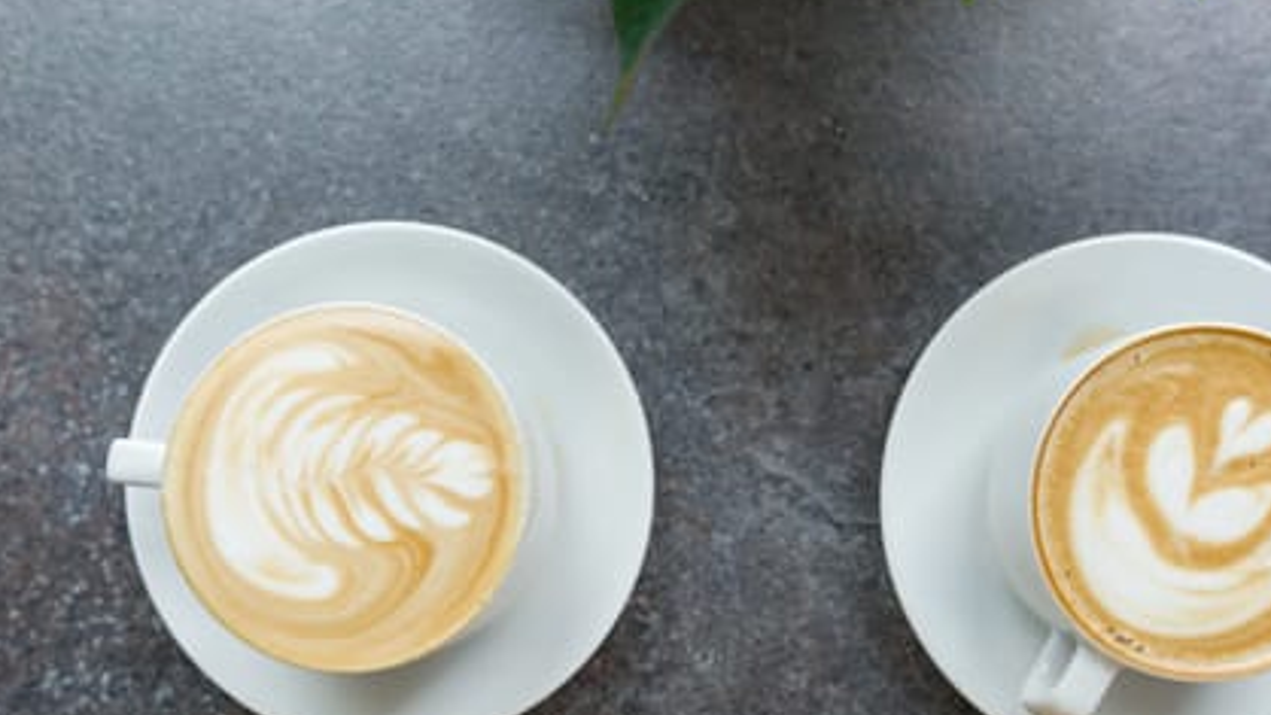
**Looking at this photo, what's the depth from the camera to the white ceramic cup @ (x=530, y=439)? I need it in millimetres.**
Roughly 554 mm.

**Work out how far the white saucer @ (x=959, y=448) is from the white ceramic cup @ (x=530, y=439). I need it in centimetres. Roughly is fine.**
Roughly 12 cm.

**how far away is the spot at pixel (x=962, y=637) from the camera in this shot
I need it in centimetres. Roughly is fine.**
Roughly 58 cm.

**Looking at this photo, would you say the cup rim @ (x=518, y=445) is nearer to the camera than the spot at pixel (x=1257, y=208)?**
Yes.

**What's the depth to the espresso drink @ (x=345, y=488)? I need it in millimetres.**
Roughly 543 mm.

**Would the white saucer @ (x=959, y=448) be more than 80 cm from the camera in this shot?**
No.

